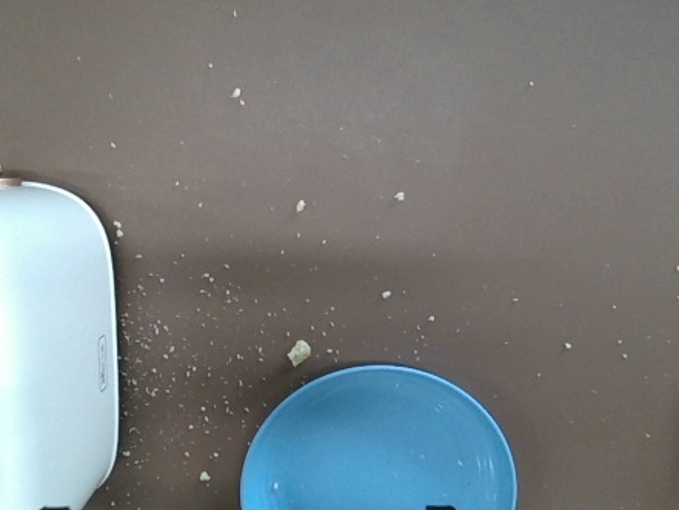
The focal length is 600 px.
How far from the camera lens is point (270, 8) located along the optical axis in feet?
1.30

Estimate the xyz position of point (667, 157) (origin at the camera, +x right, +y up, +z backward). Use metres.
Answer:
(0.219, 0.064, -0.424)

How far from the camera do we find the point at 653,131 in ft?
1.38

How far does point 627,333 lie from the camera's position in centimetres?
44.0

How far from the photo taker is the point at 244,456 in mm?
436

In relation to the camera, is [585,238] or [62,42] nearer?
[62,42]

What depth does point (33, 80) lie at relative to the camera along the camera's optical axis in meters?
0.39

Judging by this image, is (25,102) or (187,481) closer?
(25,102)

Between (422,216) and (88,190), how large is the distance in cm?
23.2

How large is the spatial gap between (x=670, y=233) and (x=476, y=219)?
134mm

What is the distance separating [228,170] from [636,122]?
0.28 meters

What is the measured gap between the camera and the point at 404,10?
40.2cm

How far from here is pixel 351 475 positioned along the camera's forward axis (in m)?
0.44

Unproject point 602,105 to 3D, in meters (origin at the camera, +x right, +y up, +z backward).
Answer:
(0.173, 0.098, -0.417)

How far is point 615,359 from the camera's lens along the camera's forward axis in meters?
0.44

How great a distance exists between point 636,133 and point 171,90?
31.3 cm

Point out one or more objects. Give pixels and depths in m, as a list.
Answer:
- white toaster [23, 364]: 0.274 m

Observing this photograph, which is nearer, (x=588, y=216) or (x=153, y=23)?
(x=153, y=23)
